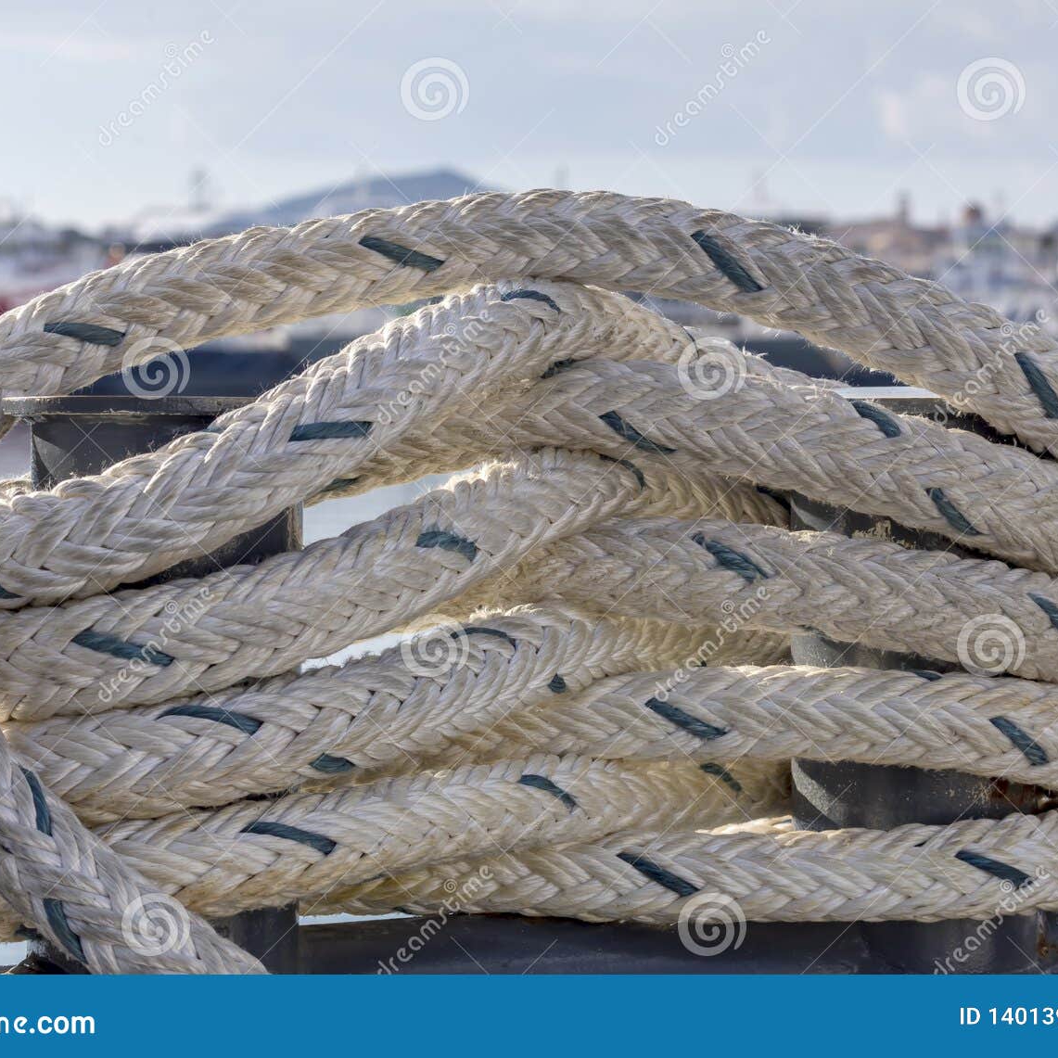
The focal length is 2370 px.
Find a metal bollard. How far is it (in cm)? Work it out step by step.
Position in the image: (907, 786)
Opposite edges: (848, 390), (942, 969)
Size in pixels = √((942 - 848)² + (969 - 390)²) = 587 px
True size ≈ 31.5 cm
Distance from the camera = focal length × true size / size in pixels = 2370 × 31.5 / 587 = 127.2 cm
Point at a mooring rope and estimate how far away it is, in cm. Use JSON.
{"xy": [500, 583], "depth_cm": 127.7}
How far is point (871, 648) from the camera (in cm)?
128.4
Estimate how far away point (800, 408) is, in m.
1.24
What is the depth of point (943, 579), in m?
1.24
